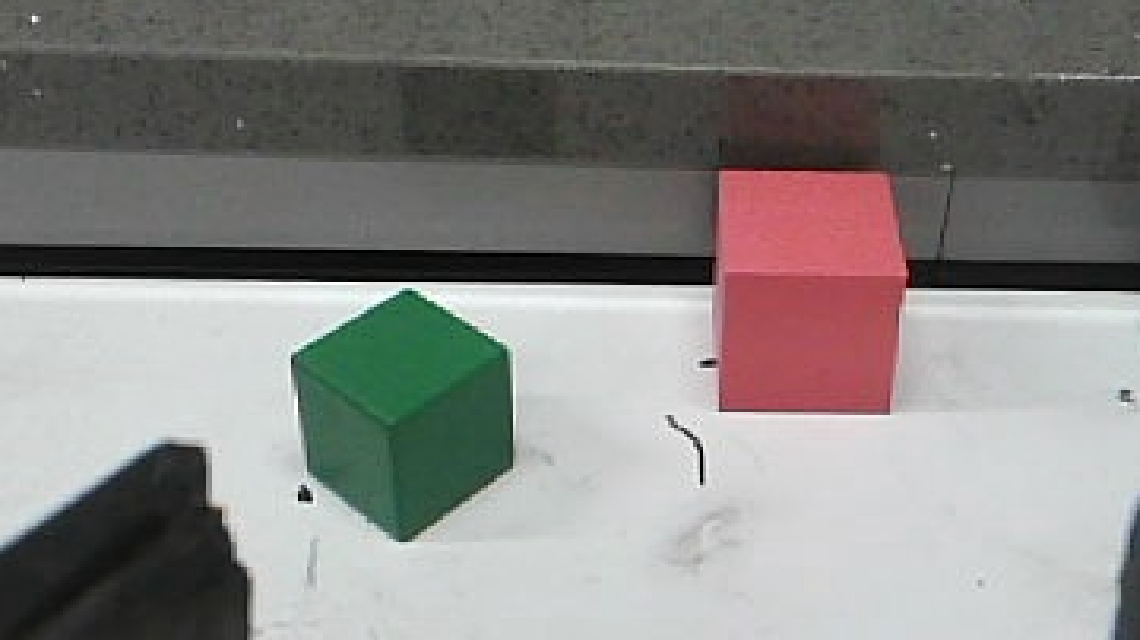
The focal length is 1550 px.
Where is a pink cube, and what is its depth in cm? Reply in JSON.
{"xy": [812, 264], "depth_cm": 50.0}
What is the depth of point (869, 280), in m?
0.496
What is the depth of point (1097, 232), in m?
0.578
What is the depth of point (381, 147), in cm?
55.4
